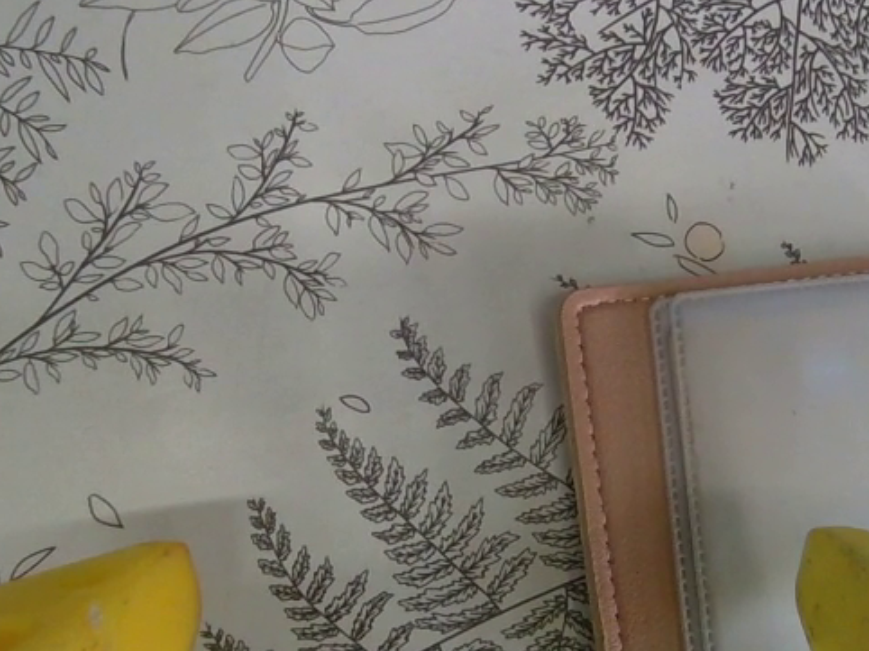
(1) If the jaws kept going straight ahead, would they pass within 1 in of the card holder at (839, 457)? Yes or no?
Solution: No.
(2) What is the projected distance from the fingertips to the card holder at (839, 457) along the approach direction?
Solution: Close to 1.3 in.
